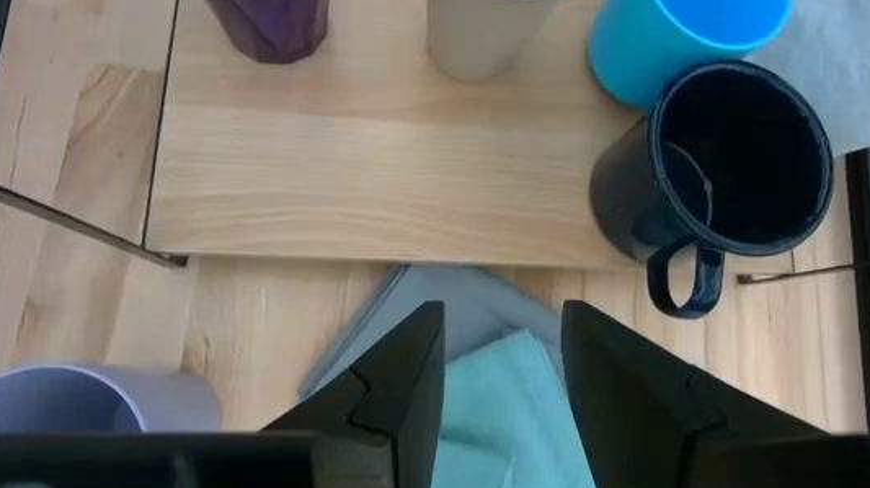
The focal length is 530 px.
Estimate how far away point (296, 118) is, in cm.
31.7
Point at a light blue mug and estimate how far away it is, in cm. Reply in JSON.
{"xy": [699, 4], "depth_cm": 31.0}
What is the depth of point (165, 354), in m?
0.32
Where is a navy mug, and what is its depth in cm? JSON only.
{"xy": [710, 183], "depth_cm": 34.0}
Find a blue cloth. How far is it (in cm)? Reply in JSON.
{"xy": [506, 407], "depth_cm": 33.2}
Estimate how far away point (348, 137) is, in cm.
32.0
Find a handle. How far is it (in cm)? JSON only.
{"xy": [705, 291], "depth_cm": 26.6}
